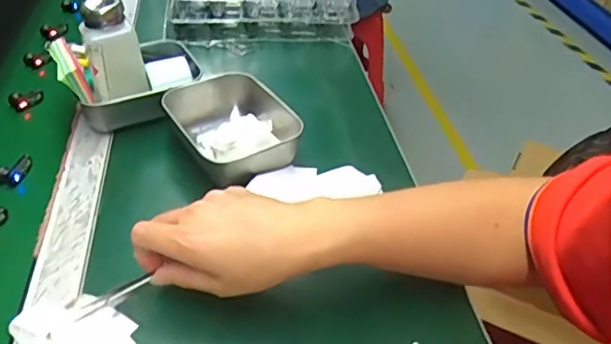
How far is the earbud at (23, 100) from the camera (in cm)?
62.3
